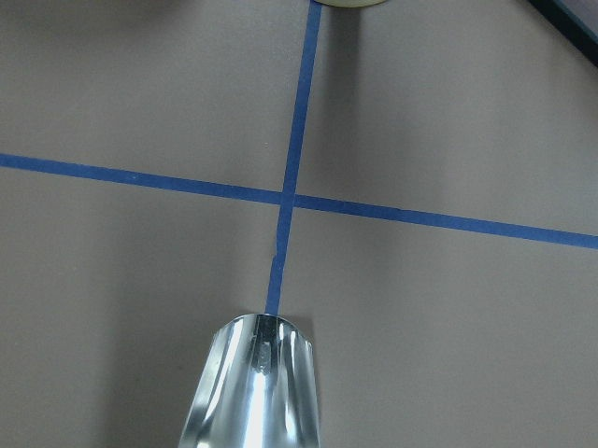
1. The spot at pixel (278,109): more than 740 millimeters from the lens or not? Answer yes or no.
no
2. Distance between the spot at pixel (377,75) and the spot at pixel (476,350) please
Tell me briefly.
Roughly 230 millimeters.
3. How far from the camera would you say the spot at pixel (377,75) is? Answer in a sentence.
Its depth is about 343 millimeters.
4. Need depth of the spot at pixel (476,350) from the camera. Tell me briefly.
Depth: 337 millimeters.
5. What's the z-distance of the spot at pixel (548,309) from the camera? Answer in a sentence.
The spot at pixel (548,309) sits about 340 millimeters away.
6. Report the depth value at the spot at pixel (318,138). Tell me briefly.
339 millimeters or so.
